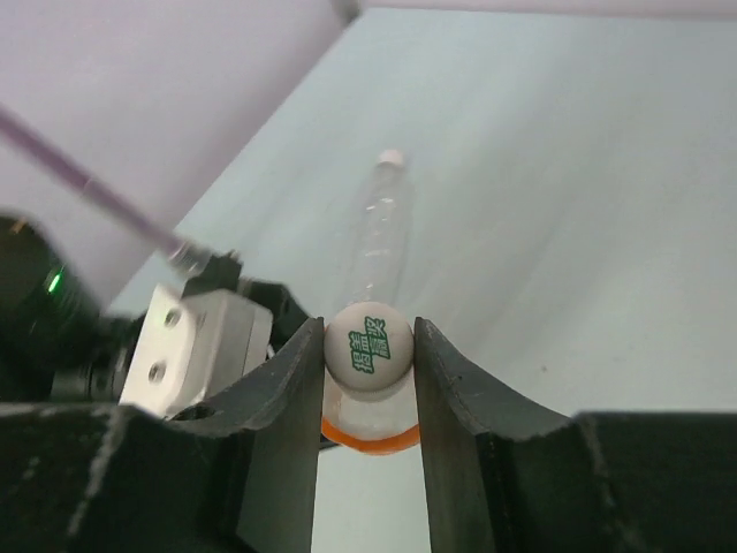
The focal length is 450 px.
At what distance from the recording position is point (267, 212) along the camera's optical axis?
0.628m

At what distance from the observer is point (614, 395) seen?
14.08 inches

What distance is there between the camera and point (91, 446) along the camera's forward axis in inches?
1.30

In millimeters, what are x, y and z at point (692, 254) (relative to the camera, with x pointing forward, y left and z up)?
(387, -277, 22)

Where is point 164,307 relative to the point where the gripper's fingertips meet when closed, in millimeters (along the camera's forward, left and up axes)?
(12, 74, 7)

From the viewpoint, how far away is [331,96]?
71.0 cm

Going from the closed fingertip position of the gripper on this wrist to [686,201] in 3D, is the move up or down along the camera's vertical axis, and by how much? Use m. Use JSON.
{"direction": "up", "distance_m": 0.089}

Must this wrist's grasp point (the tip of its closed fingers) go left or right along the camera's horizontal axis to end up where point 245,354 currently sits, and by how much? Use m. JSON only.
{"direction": "left", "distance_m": 0.044}

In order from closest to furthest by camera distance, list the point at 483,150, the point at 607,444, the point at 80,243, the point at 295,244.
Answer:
the point at 607,444 < the point at 483,150 < the point at 295,244 < the point at 80,243

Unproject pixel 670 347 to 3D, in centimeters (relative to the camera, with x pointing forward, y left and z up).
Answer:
(35.9, -23.9, -5.5)

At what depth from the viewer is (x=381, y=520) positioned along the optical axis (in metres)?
0.378

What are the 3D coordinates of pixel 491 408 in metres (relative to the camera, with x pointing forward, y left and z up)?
(0.077, -0.020, -0.022)

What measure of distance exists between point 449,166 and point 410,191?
0.056 meters

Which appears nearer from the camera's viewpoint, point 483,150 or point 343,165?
point 483,150

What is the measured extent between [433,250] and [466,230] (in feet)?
0.137

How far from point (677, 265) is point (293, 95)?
2.029 feet

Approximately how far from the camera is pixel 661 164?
1.446 feet

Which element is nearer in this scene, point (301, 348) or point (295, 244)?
point (301, 348)

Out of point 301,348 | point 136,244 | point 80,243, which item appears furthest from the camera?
point 136,244

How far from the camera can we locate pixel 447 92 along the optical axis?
61.1 cm

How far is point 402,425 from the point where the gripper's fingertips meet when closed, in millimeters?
43

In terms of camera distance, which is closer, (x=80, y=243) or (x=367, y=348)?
(x=367, y=348)

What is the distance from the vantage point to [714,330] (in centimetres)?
35.3

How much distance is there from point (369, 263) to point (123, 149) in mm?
431

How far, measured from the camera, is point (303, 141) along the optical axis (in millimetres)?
679

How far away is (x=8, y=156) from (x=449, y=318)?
1.932 feet

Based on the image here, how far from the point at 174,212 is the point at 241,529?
78.1 cm
